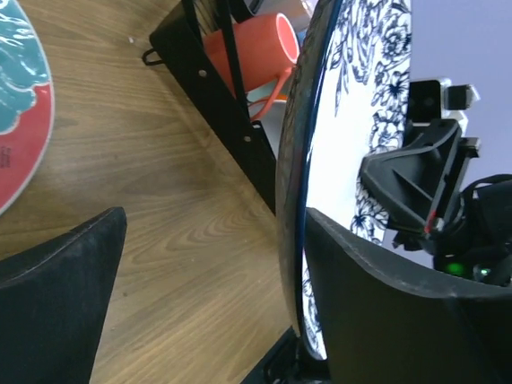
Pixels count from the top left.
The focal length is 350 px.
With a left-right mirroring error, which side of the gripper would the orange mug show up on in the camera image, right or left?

left

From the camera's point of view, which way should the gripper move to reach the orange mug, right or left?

right

